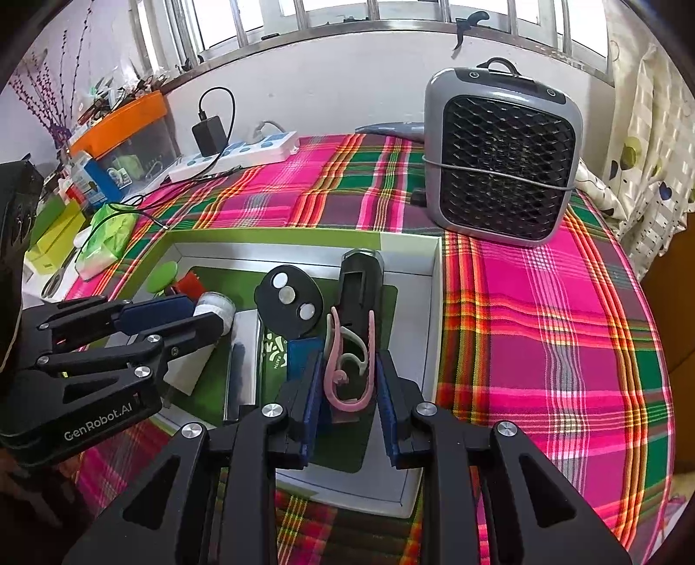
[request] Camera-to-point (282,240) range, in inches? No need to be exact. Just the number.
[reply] 7
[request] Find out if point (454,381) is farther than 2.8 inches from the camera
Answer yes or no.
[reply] yes
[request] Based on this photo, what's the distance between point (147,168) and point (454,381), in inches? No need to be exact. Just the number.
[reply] 28
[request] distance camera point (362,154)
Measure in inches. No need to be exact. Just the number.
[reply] 13
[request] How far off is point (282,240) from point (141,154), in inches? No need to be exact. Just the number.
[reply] 22
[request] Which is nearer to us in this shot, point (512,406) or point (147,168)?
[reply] point (512,406)
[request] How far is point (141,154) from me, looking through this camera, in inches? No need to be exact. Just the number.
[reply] 17
